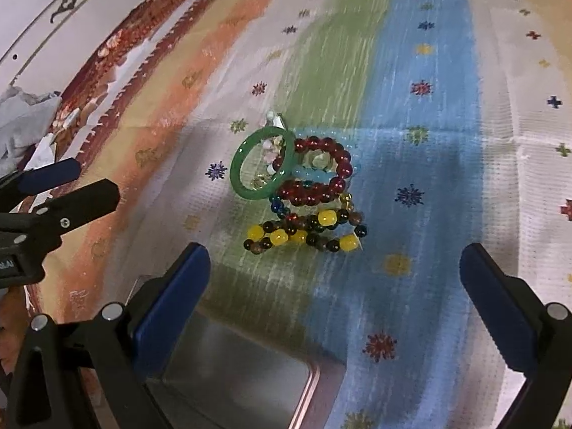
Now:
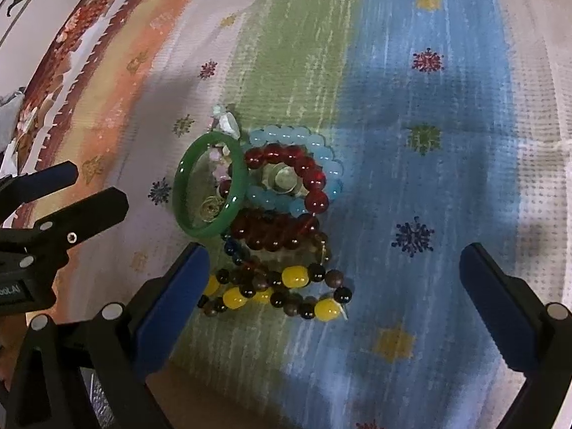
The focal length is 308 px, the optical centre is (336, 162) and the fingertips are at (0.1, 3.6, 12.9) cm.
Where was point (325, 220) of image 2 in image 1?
[349, 186]
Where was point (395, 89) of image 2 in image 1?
[398, 105]
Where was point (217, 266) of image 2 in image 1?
[262, 221]
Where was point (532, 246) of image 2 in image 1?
[494, 202]
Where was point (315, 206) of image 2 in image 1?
[343, 173]
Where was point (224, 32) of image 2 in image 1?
[272, 62]
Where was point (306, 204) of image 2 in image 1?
[336, 173]
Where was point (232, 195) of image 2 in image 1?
[282, 169]
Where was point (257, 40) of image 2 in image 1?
[299, 70]
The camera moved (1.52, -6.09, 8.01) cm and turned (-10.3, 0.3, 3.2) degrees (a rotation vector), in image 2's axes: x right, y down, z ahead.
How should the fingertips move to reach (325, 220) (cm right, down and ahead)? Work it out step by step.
Match in image 1: (349, 186)
Lens distortion: small
With the camera's turn undone = (349, 186) rotated by (10.3, -0.3, -3.2) degrees = (347, 130)
Disparity in y = 130 - 220 = -90 px
Pixels from centre = 130 - 162 = -32 px
Depth = (focal length * move down - pixels from centre * move ahead) / disparity = (308 * (-6.09) - (-32) * 8.01) / (-90) = (-1875.72 - (-256.32)) / (-90) = -1619.4 / (-90) = 18.0 cm
Right of the camera = (x - centre x) * depth / focal length = (325 - 336) * 18.0 / 308 = -0.6 cm
Down from the camera = (y - centre y) * depth / focal length = (220 - 162) * 18.0 / 308 = 3.4 cm
Offset = (right, down, depth) - fingertips = (-0.6, 3.4, 18.0) - (0.1, 3.6, 12.9) = (-0.7, -0.2, 5.1) cm
Between the fingers? no
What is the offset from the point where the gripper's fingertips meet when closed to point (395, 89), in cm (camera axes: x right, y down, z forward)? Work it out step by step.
Match in image 1: (398, 105)
Lens distortion: small
With the camera's turn undone = (398, 105) rotated by (10.3, -0.3, -3.2) degrees = (394, 42)
Disparity in y = 42 - 89 = -47 px
Pixels from centre = 42 - 162 = -120 px
Depth = (focal length * move down - pixels from centre * move ahead) / disparity = (308 * (-6.09) - (-120) * 8.01) / (-47) = (-1875.72 - (-961.2)) / (-47) = -914.52 / (-47) = 19.5 cm
Right of the camera ≈ 3.8 cm
Down from the camera ≈ -4.8 cm
Offset = (right, down, depth) - fingertips = (3.8, -4.8, 19.5) - (0.1, 3.6, 12.9) = (3.7, -8.4, 6.6) cm
Between the fingers? no
